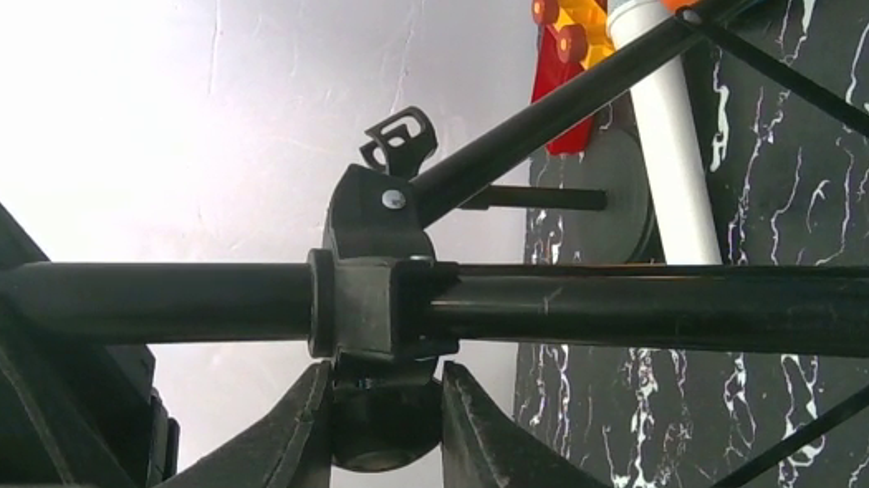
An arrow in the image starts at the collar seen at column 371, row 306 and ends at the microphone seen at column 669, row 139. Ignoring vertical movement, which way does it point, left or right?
Right

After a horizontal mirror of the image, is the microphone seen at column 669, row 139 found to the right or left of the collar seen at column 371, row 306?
Left

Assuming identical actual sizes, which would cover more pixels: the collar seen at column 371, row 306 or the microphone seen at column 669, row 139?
The collar

